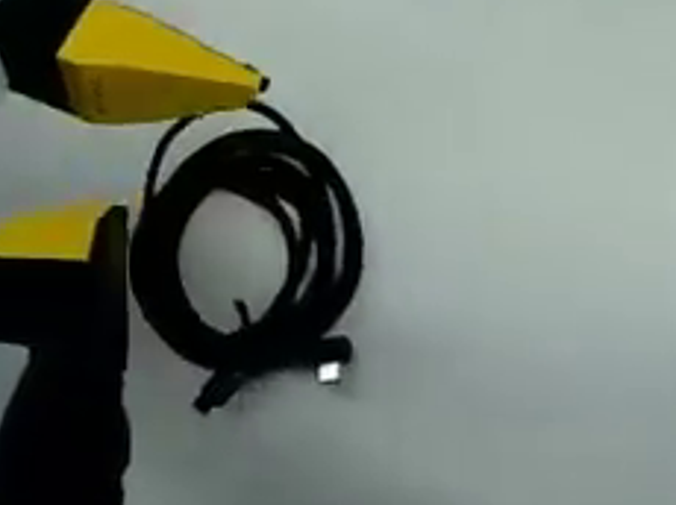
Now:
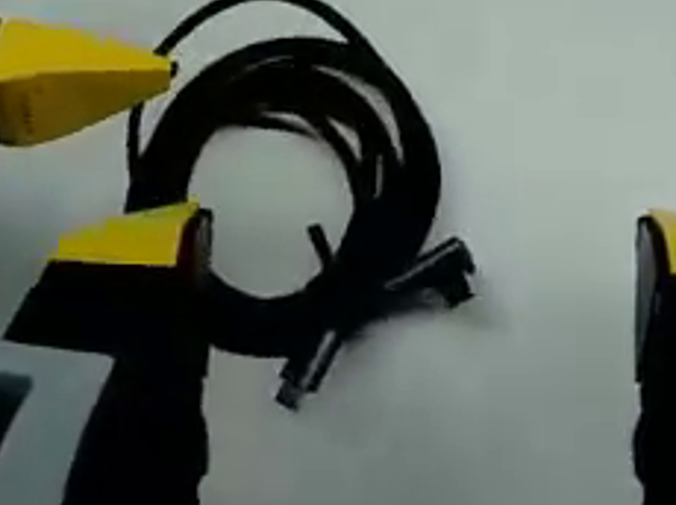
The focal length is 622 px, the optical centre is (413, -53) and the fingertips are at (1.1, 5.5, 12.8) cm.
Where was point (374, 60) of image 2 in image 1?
[324, 171]
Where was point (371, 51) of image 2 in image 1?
[320, 167]
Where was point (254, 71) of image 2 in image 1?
[241, 155]
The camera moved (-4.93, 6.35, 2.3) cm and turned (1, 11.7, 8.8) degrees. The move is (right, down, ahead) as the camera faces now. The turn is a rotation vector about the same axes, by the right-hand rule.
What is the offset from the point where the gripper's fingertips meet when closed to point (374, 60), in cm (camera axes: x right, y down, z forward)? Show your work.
Same point in image 1: (324, 171)
Lens distortion: too large to triangulate
Depth ≈ 18.2 cm
Right of the camera = (x − centre x) × depth / focal length = (374 − 413) × 18.2 / 622 = -1.1 cm
Down from the camera = (y − centre y) × depth / focal length = (60 − (-53)) × 18.2 / 622 = 3.3 cm
Offset = (right, down, depth) − fingertips = (-1.1, 3.3, 18.2) − (1.1, 5.5, 12.8) = (-2.2, -2.2, 5.4) cm
Would the fingertips close on that exact spot? no
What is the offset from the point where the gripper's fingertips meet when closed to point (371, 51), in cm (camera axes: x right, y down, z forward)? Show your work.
Same point in image 1: (320, 167)
Lens distortion: too large to triangulate
Depth ≈ 17.8 cm
Right of the camera = (x − centre x) × depth / focal length = (371 − 413) × 17.8 / 622 = -1.2 cm
Down from the camera = (y − centre y) × depth / focal length = (51 − (-53)) × 17.8 / 622 = 3.0 cm
Offset = (right, down, depth) − fingertips = (-1.2, 3.0, 17.8) − (1.1, 5.5, 12.8) = (-2.3, -2.5, 5.0) cm
Would the fingertips close on that exact spot? no
